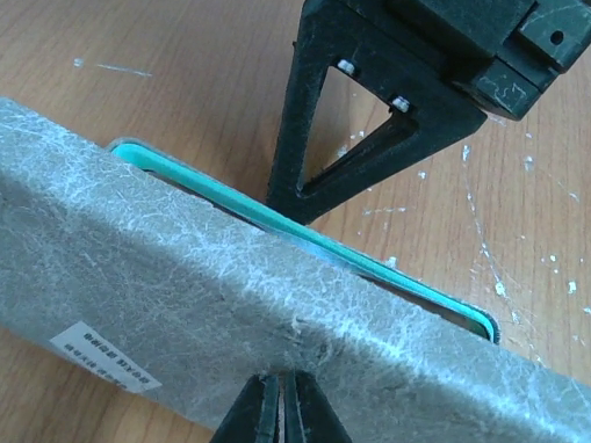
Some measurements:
Point (77, 15) further away than the open grey case located at (197, 293)? (Y/N)
Y
Length of the straight line joining the open grey case located at (197, 293) and point (374, 111)?
approximately 6.7 in
how far away is point (213, 384) from point (533, 364)
approximately 2.8 in
How far away from the viewer does point (213, 384) sit?
approximately 4.3 in
If I'm looking through this camera, how far away is point (247, 354)?
approximately 3.7 in
Between point (533, 364) and point (249, 66), which is at greater depth?
point (249, 66)
